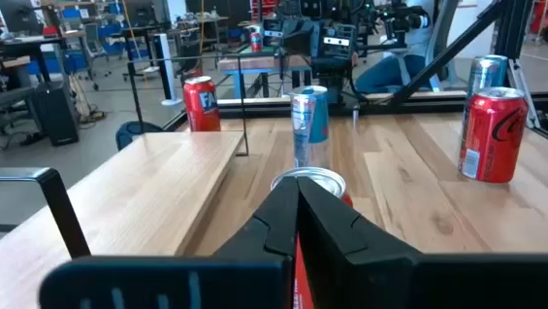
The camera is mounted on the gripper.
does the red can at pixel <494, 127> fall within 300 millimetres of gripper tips no
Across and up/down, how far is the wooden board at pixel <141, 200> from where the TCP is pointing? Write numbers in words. left one hundred sixty-three millimetres; down one hundred forty-two millimetres
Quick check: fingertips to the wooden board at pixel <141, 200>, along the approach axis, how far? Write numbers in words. two hundred twenty-seven millimetres
